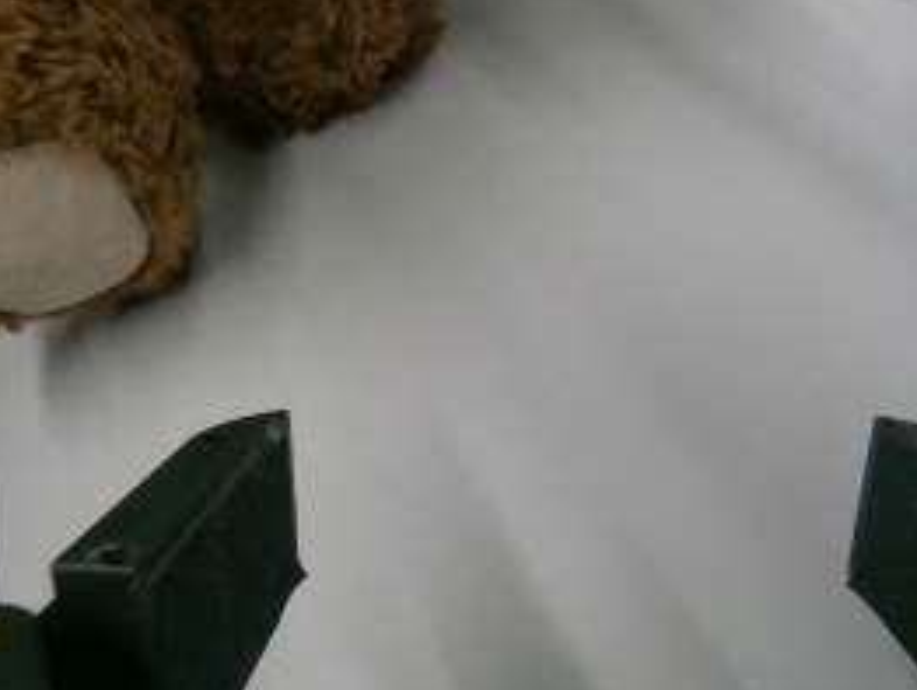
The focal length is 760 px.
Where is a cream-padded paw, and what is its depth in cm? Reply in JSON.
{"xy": [40, 225], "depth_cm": 18.1}
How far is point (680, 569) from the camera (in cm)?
14.3
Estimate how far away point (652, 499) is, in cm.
15.2
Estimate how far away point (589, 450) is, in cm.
16.2
